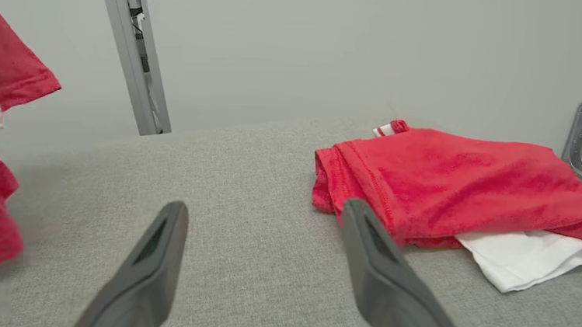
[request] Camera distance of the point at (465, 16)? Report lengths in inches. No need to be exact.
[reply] The depth is 32 in.
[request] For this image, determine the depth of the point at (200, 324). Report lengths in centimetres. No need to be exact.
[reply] Around 22 cm.
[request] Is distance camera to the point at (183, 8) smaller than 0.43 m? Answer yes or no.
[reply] no
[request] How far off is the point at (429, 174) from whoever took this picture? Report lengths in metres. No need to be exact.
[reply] The depth is 0.31 m.
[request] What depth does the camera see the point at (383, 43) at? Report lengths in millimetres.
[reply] Maybe 803 mm.
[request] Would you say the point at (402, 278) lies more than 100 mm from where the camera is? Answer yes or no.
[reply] no
